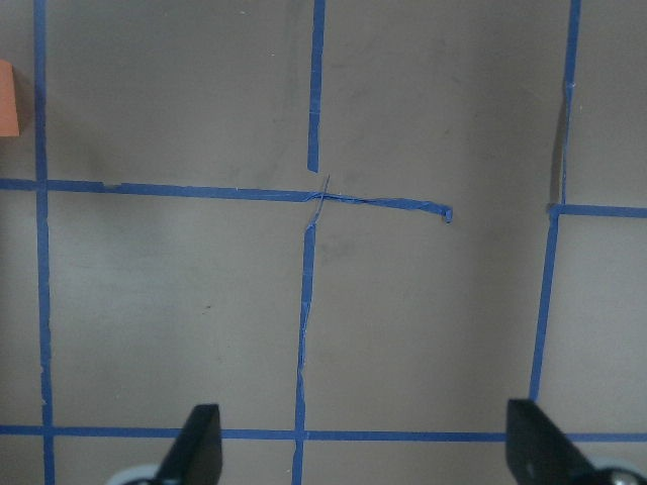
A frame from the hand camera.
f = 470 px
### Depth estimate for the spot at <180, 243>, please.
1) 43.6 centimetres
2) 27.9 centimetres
1

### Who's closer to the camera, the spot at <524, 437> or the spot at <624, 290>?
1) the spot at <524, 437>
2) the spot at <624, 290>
1

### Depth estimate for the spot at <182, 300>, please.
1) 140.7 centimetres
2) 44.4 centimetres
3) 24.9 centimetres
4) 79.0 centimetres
2

